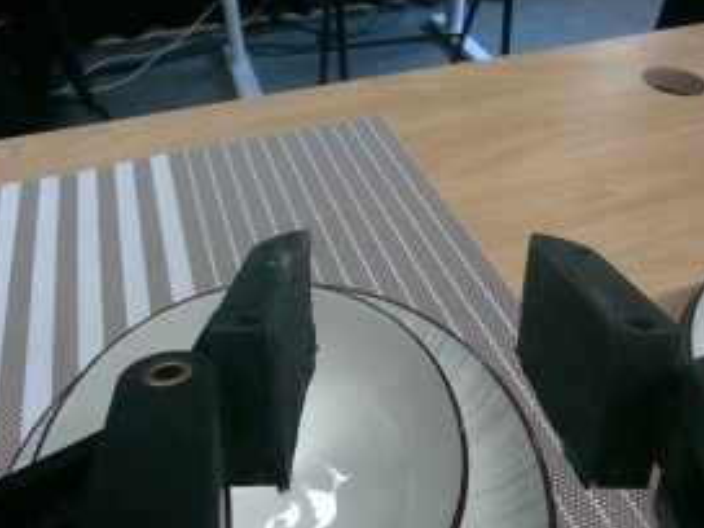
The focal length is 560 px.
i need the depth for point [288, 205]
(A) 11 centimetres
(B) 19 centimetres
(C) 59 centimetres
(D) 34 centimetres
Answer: D
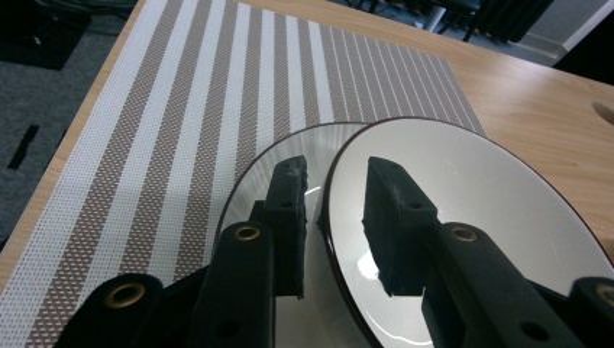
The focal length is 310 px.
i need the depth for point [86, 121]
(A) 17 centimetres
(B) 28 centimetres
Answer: A
